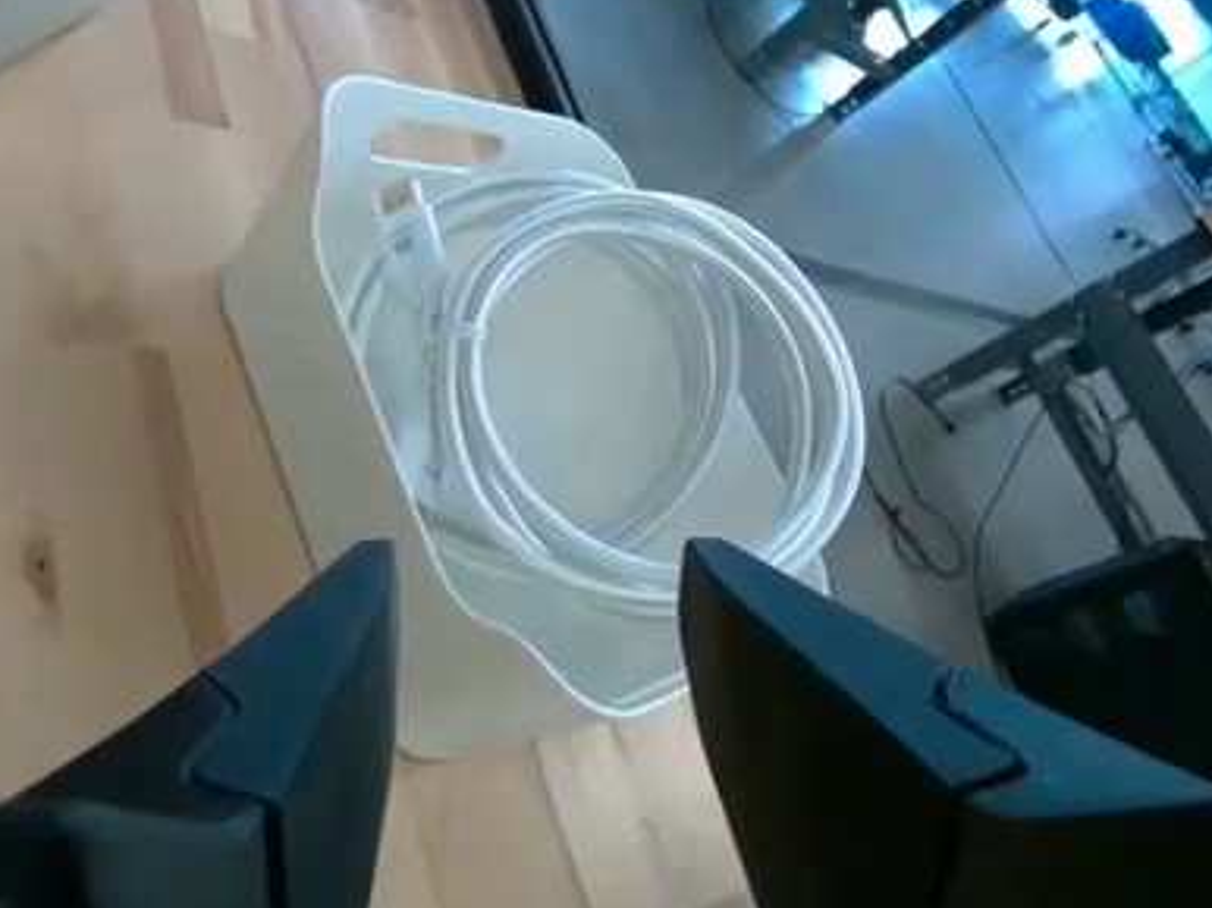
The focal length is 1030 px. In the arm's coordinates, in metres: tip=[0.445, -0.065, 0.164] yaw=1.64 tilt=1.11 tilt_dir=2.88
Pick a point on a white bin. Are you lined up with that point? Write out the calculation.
White bin: pixel (529, 664)
Spot straight below the gripper: (68, 901)
Gap right in the picture: about 0.075 m
Gap up in the picture: about 0.049 m
Picture right, in the arm's axes = (cos(yaw), sin(yaw)) = (cos(1.64), sin(1.64)) = (-0.069, 0.998)
Picture up, in the arm's axes = (-sin(yaw), cos(yaw)) = (-0.998, -0.069)
Move = gap right * picture right + gap up * picture up = 0.075 * (-0.069, 0.998) + 0.049 * (-0.998, -0.069) = (-0.054, 0.071) m
Target = tip + move = (0.445, -0.065) + (-0.054, 0.071) = (0.391, 0.006) m
Length of the move = sqrt((-0.054)^2 + 0.071^2) = 0.089 m
Lined up (within 0.02 m)? 0.089 >= 0.02, so no
